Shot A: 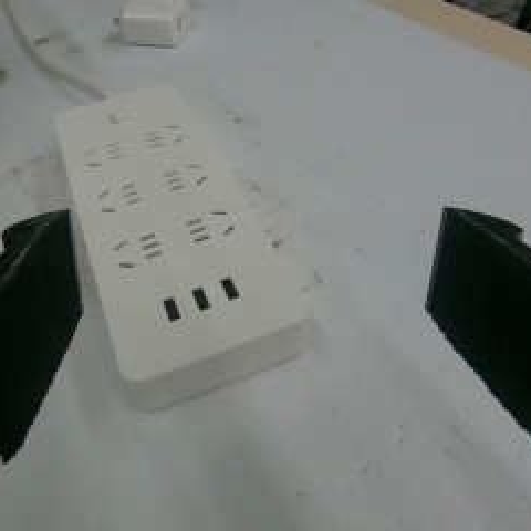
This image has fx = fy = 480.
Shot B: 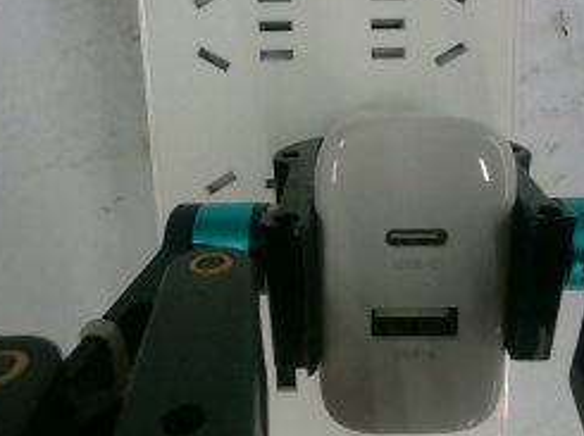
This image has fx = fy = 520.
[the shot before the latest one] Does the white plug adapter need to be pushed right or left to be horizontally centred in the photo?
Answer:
right
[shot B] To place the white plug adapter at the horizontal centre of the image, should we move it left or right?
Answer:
left
